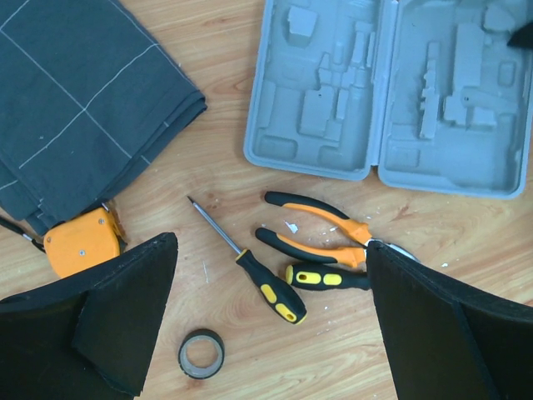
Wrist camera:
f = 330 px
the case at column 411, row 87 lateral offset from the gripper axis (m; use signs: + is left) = -0.135
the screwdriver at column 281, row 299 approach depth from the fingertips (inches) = 1.6
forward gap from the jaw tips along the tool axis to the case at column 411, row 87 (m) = 0.215
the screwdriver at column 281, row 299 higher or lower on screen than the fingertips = lower
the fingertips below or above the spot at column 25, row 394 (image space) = above
